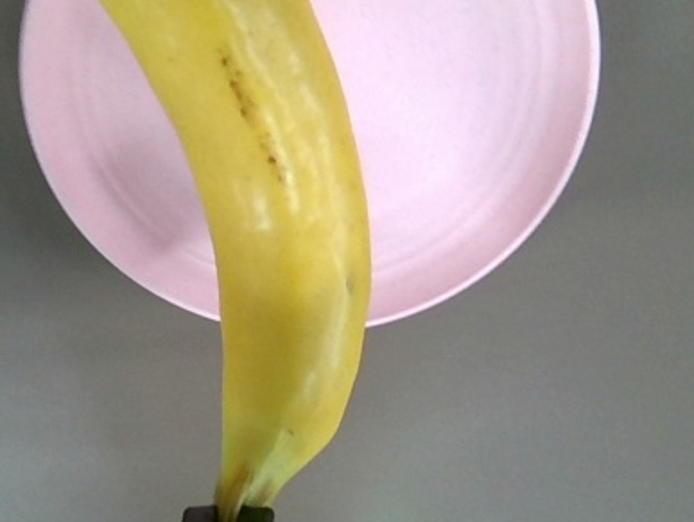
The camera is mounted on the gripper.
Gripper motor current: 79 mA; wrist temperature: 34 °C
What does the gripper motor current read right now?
The gripper motor current reads 79 mA.
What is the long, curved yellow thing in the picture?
It's a banana.
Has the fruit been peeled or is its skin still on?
Skin still on
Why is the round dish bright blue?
The round dish isn't blue; it's pink.
Depth of the pink plate at [467, 92] minus depth of the banana at [269, 217]? No need to be exact.
About 126 mm.
closest to cam between point [440, 321] and point [42, 225]?
Point [42, 225].
